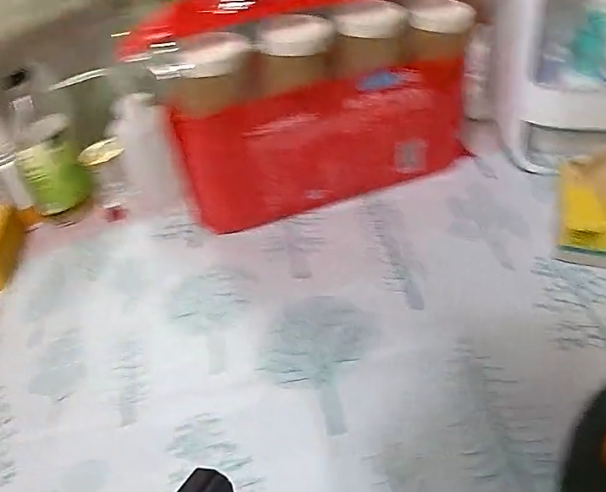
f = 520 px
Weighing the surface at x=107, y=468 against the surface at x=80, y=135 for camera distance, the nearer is the surface at x=107, y=468.
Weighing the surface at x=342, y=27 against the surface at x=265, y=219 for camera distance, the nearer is the surface at x=342, y=27.
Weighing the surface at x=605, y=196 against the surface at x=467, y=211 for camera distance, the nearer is the surface at x=605, y=196.
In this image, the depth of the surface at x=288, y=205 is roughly fifty-one centimetres.
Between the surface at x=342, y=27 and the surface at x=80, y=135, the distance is thirty-three centimetres.
